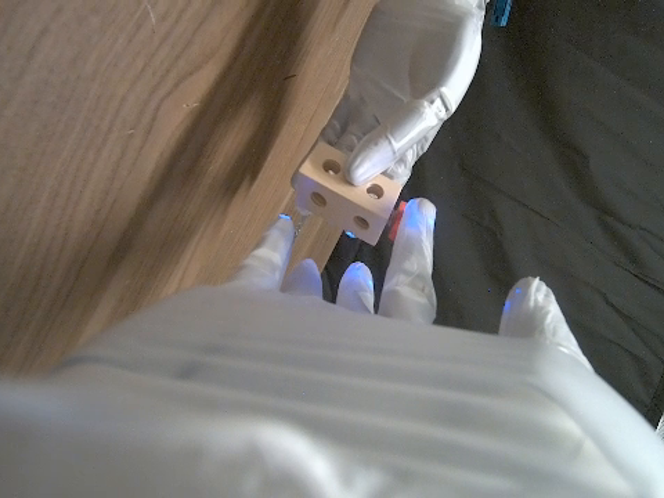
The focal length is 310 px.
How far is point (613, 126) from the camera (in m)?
0.749
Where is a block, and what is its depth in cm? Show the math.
Position in the image: (346, 197)
Edges: (298, 170), (387, 219)
Apparent size = √((387 - 298)² + (219 - 170)²) = 102 px
Physical size ≈ 6.2 cm
Depth = focal length × physical size / apparent size = 310 × 6.2 / 102 = 18.8 cm
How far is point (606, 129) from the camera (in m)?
0.749
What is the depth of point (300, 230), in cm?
49.6
